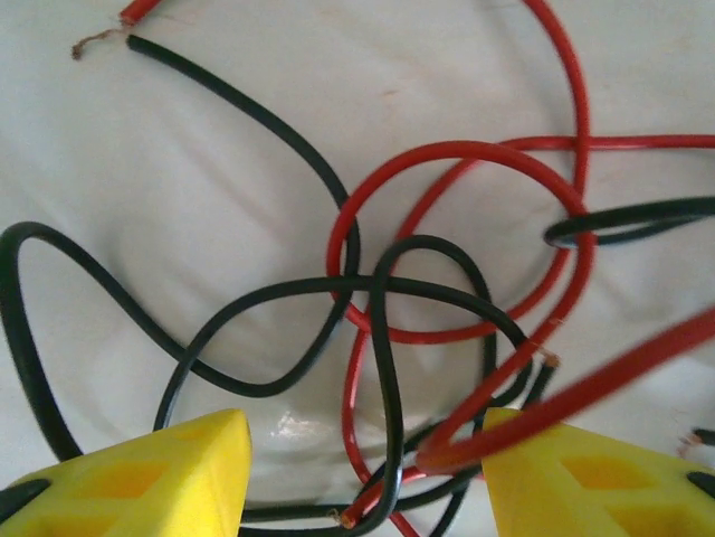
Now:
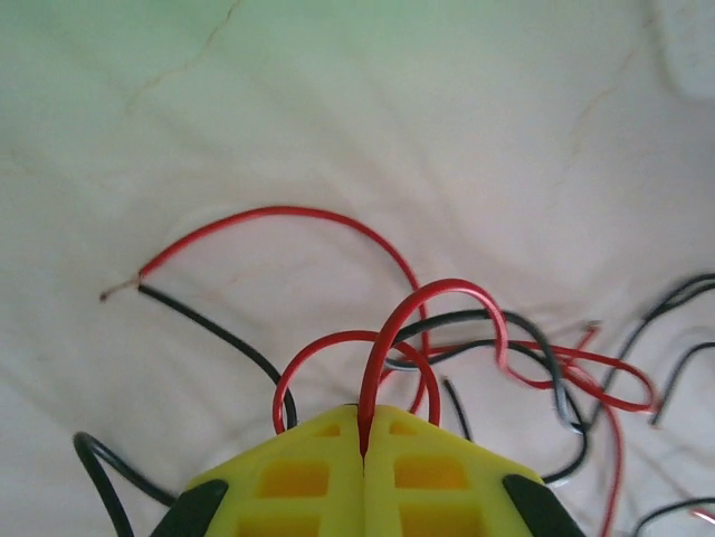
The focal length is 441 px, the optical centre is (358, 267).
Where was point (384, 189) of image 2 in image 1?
out of view
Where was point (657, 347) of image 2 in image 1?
out of view
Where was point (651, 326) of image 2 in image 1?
out of view
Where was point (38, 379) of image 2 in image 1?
out of view
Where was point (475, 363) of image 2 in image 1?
[642, 172]
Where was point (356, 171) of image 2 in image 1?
out of view
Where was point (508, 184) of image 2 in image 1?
out of view
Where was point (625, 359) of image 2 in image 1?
out of view
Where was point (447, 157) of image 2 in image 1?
out of view
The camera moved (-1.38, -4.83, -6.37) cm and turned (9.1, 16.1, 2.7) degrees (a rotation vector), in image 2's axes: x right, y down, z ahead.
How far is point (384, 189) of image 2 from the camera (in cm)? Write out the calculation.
In image 1: out of view, so can't triangulate
Depth: about 17.5 cm
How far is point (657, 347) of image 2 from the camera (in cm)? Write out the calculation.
In image 1: out of view, so can't triangulate
Depth: about 22.6 cm
